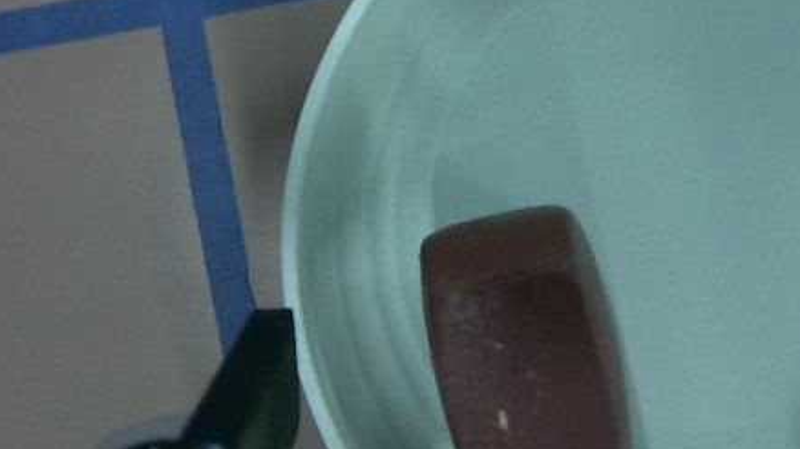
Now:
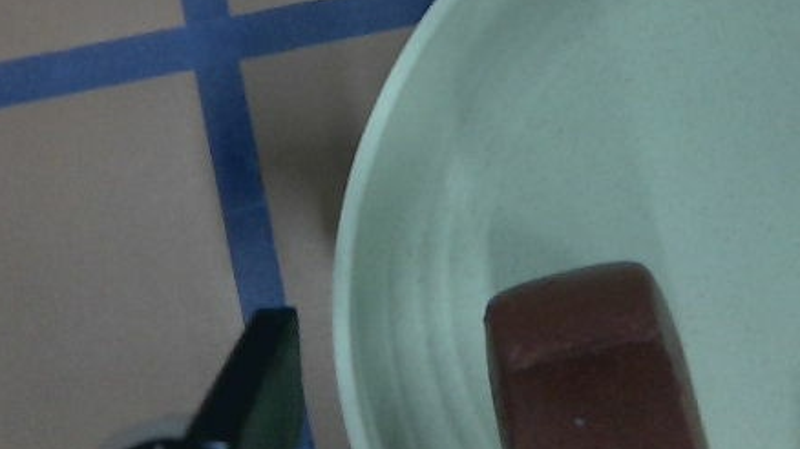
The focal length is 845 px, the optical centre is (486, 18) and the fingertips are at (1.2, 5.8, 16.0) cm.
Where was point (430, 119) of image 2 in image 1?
[377, 73]
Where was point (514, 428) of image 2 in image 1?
[441, 353]
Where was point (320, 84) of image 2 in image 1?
[280, 42]
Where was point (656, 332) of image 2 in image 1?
[569, 265]
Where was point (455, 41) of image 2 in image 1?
out of view
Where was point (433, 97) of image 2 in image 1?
[380, 52]
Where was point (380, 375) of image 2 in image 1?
[327, 309]
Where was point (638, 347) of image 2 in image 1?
[552, 278]
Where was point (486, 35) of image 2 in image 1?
out of view
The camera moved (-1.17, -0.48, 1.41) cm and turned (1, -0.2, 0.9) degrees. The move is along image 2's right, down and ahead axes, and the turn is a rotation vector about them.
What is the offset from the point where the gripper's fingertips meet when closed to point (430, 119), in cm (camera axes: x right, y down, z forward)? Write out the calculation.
In image 1: (377, 73)
Lens distortion: small
Without the rotation = (377, 73) rotated by (-1, 0.2, -0.9) degrees = (381, 89)
Parallax in x = 381 - 430 = -49 px
Pixels from centre = 381 - 486 = -105 px
Depth = (focal length * move right - pixels from centre * move ahead) / parallax = (845 * (-1.17) - (-105) * 1.41) / (-49) = (-988.65 - (-148.05)) / (-49) = -840.6 / (-49) = 17.2 cm
Right of the camera = (x - centre x) * depth / focal length = (430 - 486) * 17.2 / 845 = -1.1 cm
Down from the camera = (y - centre y) * depth / focal length = (119 - 18) * 17.2 / 845 = 2.1 cm
Offset = (right, down, depth) - fingertips = (-1.1, 2.1, 17.2) - (1.2, 5.8, 16.0) = (-2.3, -3.7, 1.2) cm
Is that point where the fingertips would close? no
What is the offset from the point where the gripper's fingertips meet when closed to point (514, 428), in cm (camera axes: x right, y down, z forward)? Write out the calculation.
In image 1: (441, 353)
Lens distortion: small
Without the rotation = (441, 353) rotated by (-1, 0.2, -0.9) degrees = (449, 371)
Parallax in x = 449 - 514 = -65 px
Pixels from centre = 449 - 486 = -37 px
Depth = (focal length * move right - pixels from centre * move ahead) / parallax = (845 * (-1.17) - (-37) * 1.41) / (-65) = (-988.65 - (-52.17)) / (-65) = -936.48 / (-65) = 14.4 cm
Right of the camera = (x - centre x) * depth / focal length = (514 - 486) * 14.4 / 845 = 0.5 cm
Down from the camera = (y - centre y) * depth / focal length = (428 - 18) * 14.4 / 845 = 7.0 cm
Offset = (right, down, depth) - fingertips = (0.5, 7.0, 14.4) - (1.2, 5.8, 16.0) = (-0.7, 1.2, -1.6) cm
Is that point where the fingertips would close? yes
